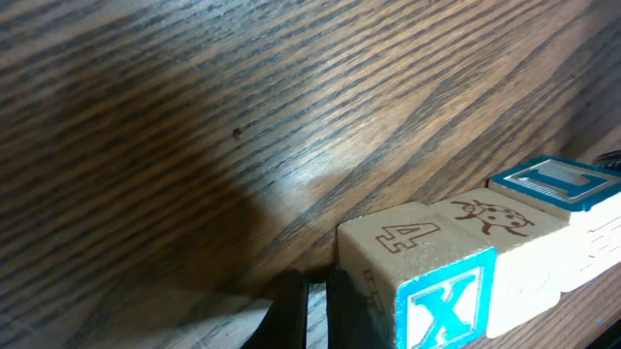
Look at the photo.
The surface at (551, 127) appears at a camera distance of 116mm.
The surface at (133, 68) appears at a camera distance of 64mm.
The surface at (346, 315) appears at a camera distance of 66mm.
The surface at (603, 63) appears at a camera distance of 115mm.
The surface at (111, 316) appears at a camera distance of 79mm.
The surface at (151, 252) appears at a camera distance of 77mm.
